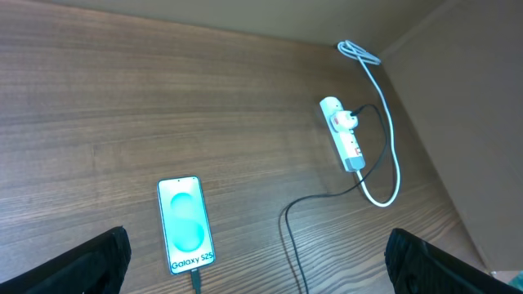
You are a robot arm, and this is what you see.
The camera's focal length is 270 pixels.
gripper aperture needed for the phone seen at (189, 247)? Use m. 0.070m
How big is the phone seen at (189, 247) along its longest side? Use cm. 14.4cm
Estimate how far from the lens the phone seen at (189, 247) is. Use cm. 41.0cm
